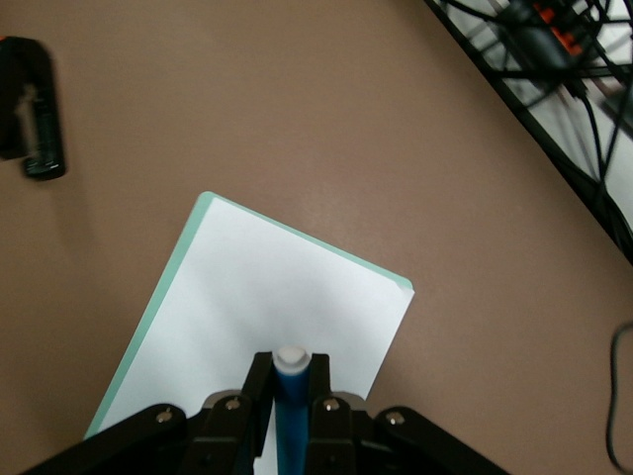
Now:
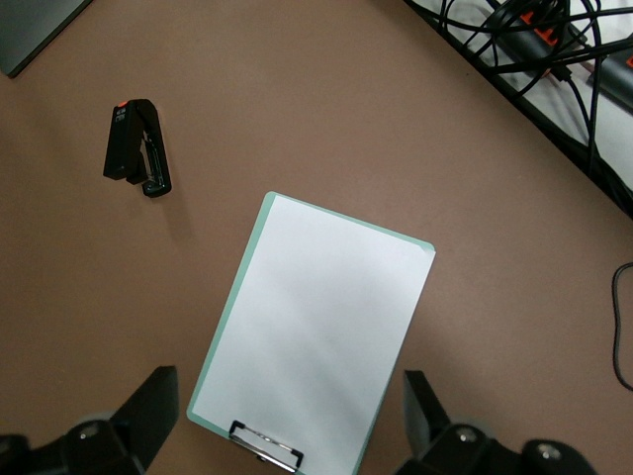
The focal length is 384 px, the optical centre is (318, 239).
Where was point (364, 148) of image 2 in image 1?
[335, 150]
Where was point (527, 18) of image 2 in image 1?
[547, 16]
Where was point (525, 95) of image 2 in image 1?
[531, 110]
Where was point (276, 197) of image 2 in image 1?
[214, 199]
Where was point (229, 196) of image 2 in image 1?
[150, 191]
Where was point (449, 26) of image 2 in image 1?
[451, 8]
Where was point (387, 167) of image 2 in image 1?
[362, 177]
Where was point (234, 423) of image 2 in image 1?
out of view
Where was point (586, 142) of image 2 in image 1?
[593, 176]
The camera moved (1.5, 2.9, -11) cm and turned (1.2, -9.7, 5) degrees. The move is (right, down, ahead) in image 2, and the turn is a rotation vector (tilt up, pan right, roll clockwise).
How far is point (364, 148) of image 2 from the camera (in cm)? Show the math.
Match in image 1: (335, 150)
Lens distortion: small
With the camera's turn undone = (335, 150) rotated by (-1.2, 9.7, -5) degrees = (393, 153)
Disparity in x = 393 - 364 = 29 px
Pixels from centre = 393 - 318 = 75 px
Depth = (focal length * move right - pixels from centre * move ahead) / disparity = (384 * 1.5 - 75 * (-11)) / 29 = (576 - (-825)) / 29 = 1401 / 29 = 48.3 cm
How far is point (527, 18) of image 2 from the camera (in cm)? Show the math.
Match in image 1: (547, 16)
Lens distortion: small
With the camera's turn undone = (547, 16) rotated by (-1.2, 9.7, -5) degrees = (618, -24)
Disparity in x = 618 - 527 = 91 px
Pixels from centre = 618 - 318 = 300 px
Depth = (focal length * move right - pixels from centre * move ahead) / disparity = (384 * 1.5 - 300 * (-11)) / 91 = (576 - (-3300)) / 91 = 3876 / 91 = 42.6 cm
